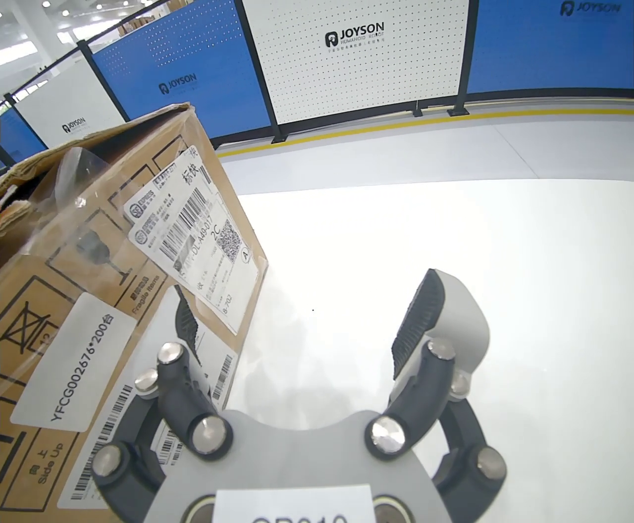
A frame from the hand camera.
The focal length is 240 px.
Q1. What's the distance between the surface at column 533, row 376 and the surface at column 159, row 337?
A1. Roughly 21.8 centimeters.

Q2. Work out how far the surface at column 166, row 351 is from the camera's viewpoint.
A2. Roughly 8.0 centimeters.

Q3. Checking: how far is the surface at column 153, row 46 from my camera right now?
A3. Roughly 179.2 centimeters.

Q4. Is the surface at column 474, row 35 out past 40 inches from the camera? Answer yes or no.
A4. Yes.

